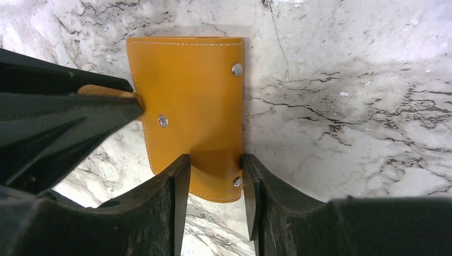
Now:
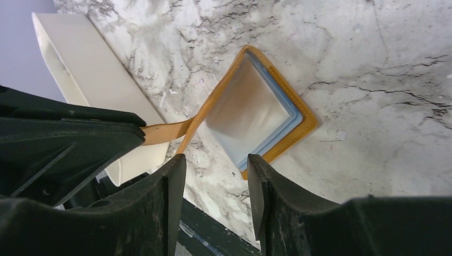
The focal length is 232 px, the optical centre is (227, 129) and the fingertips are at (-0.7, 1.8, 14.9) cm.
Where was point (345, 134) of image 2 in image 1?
[253, 147]
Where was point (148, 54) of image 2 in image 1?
[21, 44]
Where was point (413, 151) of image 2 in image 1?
[314, 164]
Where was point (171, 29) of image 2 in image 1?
[46, 13]
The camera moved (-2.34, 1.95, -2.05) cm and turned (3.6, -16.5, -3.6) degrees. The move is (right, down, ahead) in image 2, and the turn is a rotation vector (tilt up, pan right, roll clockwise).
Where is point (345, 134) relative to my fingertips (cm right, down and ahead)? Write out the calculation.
Same point in image 1: (253, 147)
Lens distortion: small
Without the rotation = (253, 147) rotated by (-3.6, 16.5, 3.6) degrees = (324, 168)
Parallax in y = 168 − 134 = 34 px
Pixels from centre = 168 − 129 = 39 px
Depth = (focal length × move down − pixels from centre × move ahead) ÷ parallax = (232 × 1.95 − 39 × (-2.05)) ÷ 34 = (452.4 − (-79.95)) ÷ 34 = 532.35 ÷ 34 = 15.7 cm
Right of the camera = (x − centre x) × depth ÷ focal length = (345 − 227) × 15.7 ÷ 232 = 8.0 cm
Down from the camera = (y − centre y) × depth ÷ focal length = (134 − 129) × 15.7 ÷ 232 = 0.3 cm
From the fingertips = (right, down, depth) − fingertips = (8.0, 0.3, 15.7) − (-0.7, 1.8, 14.9) = (8.7, -1.5, 0.8) cm
Between the fingers? no
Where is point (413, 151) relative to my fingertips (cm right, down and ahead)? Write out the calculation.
Same point in image 1: (314, 164)
Lens distortion: small
Without the rotation = (314, 164) rotated by (-3.6, 16.5, 3.6) degrees = (401, 195)
Parallax in y = 195 − 151 = 44 px
Pixels from centre = 195 − 129 = 66 px
Depth = (focal length × move down − pixels from centre × move ahead) ÷ parallax = (232 × 1.95 − 66 × (-2.05)) ÷ 44 = (452.4 − (-135.3)) ÷ 44 = 587.7 ÷ 44 = 13.4 cm
Right of the camera = (x − centre x) × depth ÷ focal length = (413 − 227) × 13.4 ÷ 232 = 10.7 cm
Down from the camera = (y − centre y) × depth ÷ focal length = (151 − 129) × 13.4 ÷ 232 = 1.3 cm
From the fingertips = (right, down, depth) − fingertips = (10.7, 1.3, 13.4) − (-0.7, 1.8, 14.9) = (11.4, -0.5, -1.5) cm
Between the fingers? no
